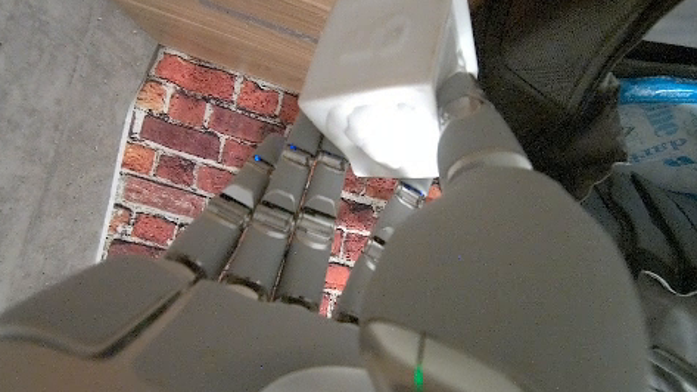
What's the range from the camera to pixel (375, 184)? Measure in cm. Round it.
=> 74 centimeters
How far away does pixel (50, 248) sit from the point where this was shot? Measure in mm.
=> 611 millimeters
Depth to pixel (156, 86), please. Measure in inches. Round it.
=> 29 inches
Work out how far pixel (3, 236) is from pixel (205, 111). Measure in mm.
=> 418 millimeters
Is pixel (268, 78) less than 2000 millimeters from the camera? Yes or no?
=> yes
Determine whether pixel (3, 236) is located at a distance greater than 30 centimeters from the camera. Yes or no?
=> yes
